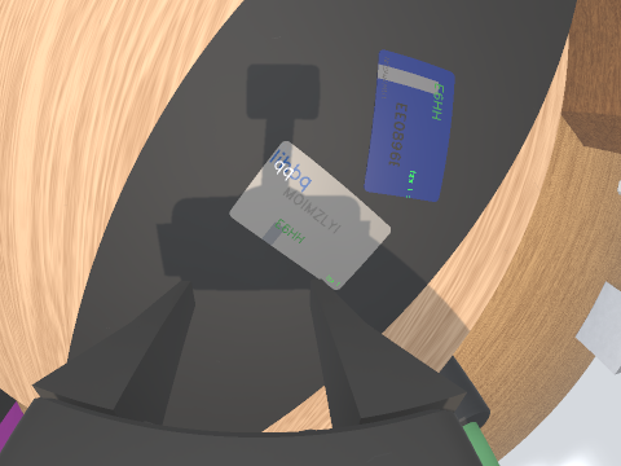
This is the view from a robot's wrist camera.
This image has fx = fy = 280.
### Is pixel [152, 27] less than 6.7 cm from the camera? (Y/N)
N

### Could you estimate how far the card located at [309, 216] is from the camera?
16.1 cm

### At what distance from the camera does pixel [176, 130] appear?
13.4 cm

